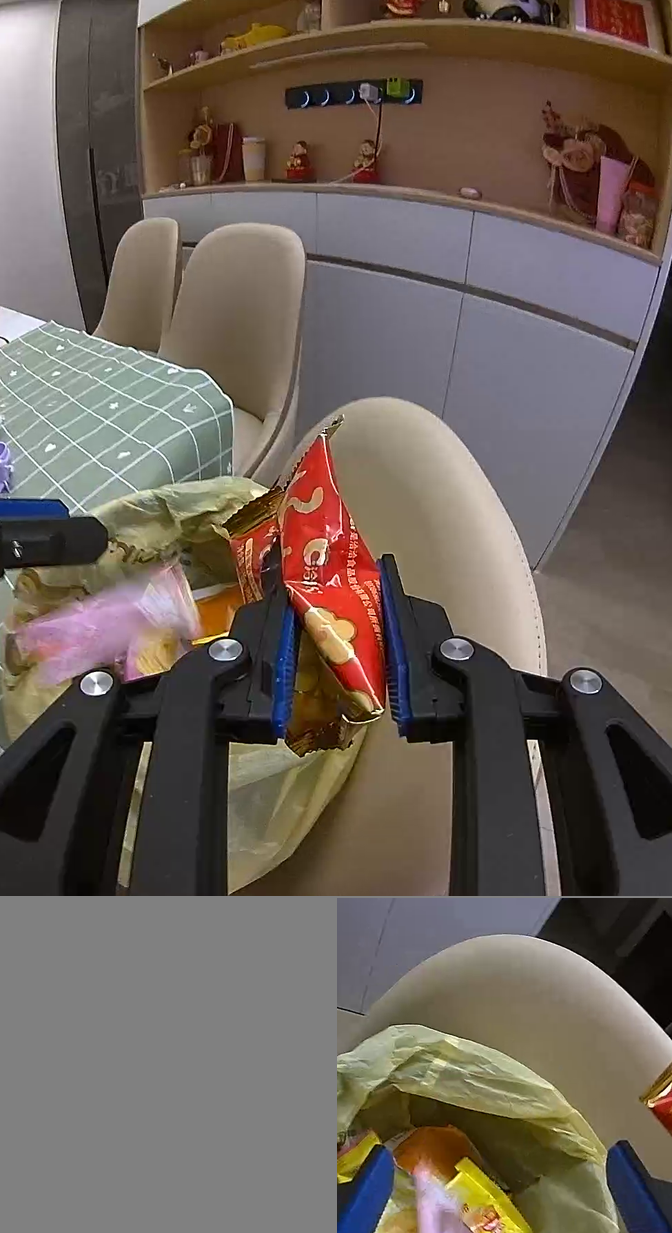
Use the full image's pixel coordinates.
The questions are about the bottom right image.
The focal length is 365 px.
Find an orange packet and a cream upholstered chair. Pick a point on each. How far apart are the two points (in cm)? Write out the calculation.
Orange packet: pixel (431, 1144), depth ≈ 26.6 cm
Cream upholstered chair: pixel (550, 990), depth ≈ 28.2 cm
Gap across the image ≈ 14.9 cm
Depth gap = 28.2 - 26.6 = 1.6 cm
Total distance = √(gap across the image² + depth gap²) = √(14.9² + 1.6²) = 15.0 cm
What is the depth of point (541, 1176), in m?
0.281
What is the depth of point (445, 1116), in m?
0.281
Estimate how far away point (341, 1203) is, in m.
0.089
